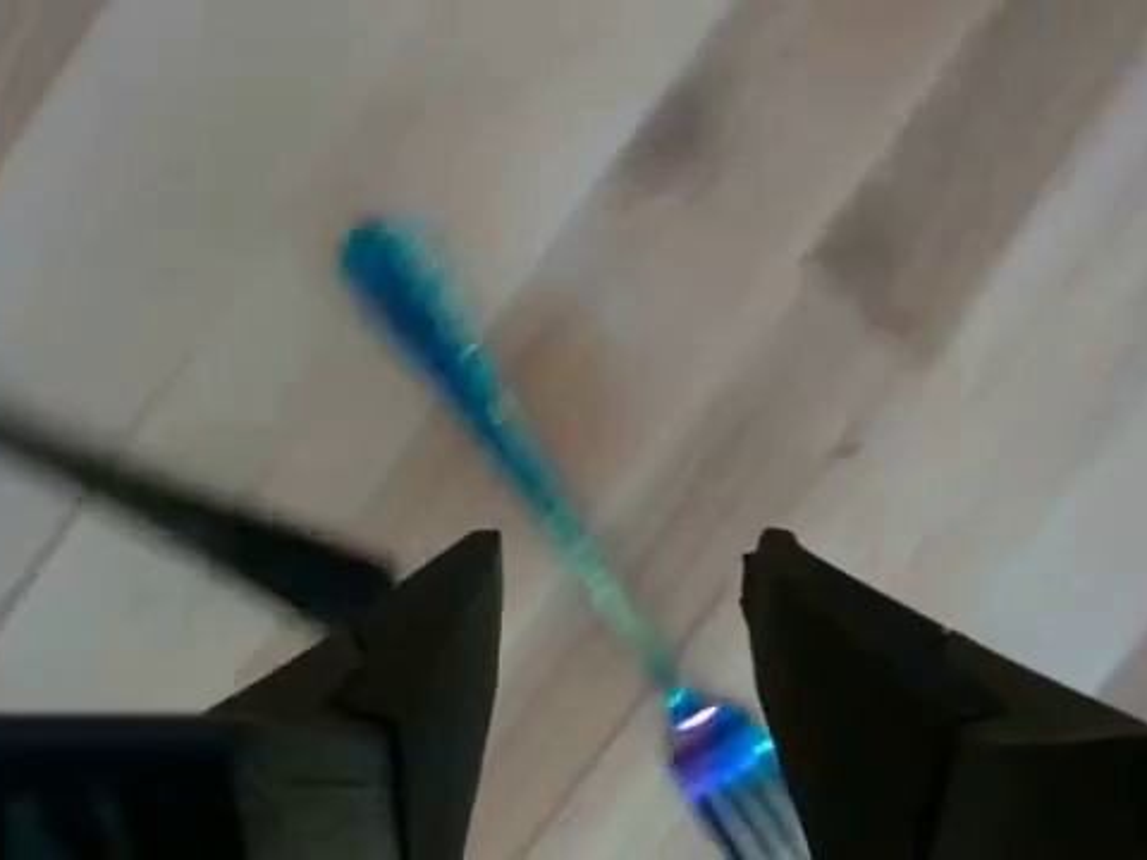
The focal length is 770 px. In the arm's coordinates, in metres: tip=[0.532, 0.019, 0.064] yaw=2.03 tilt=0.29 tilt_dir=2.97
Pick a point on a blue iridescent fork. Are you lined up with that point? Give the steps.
Blue iridescent fork: pixel (722, 763)
Going straight down, the gripper lands at: (551, 489)
Offset right in the image: about 0.041 m
Offset up in the image: about -0.067 m
Image right, in the arm's axes = (cos(yaw), sin(yaw)) = (cos(2.03), sin(2.03)) = (-0.443, 0.896)
Image up, in the arm's axes = (-sin(yaw), cos(yaw)) = (-0.896, -0.443)
Move = offset right * image right + offset up * image up = 0.041 * (-0.443, 0.896) + (-0.067) * (-0.896, -0.443) = (0.042, 0.066) m
Goal = tip + move = (0.532, 0.019) + (0.042, 0.066) = (0.574, 0.085) m
Length of the move = sqrt(0.042^2 + 0.066^2) = 0.078 m
Lined up (within 0.02 m)? 0.078 >= 0.02, so no
